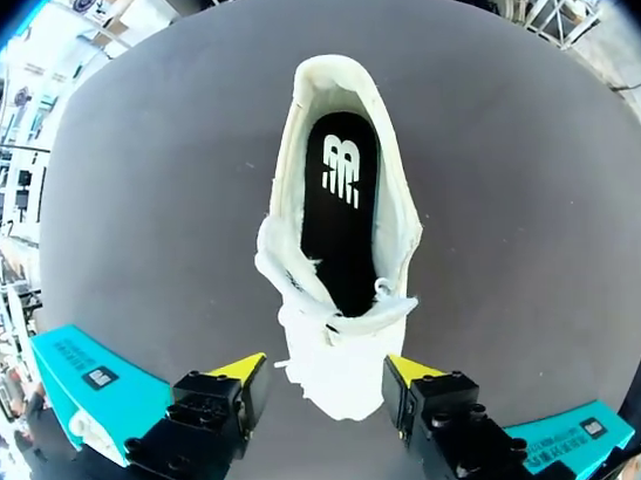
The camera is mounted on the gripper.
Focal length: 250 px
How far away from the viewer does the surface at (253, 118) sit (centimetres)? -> approximately 24.8 centimetres
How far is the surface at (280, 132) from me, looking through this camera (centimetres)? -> approximately 24.3 centimetres
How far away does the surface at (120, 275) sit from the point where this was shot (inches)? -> approximately 11.1 inches
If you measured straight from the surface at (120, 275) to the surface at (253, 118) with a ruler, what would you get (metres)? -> approximately 0.296 metres
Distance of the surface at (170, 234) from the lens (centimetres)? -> approximately 26.4 centimetres
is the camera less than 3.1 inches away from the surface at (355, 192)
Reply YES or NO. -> NO
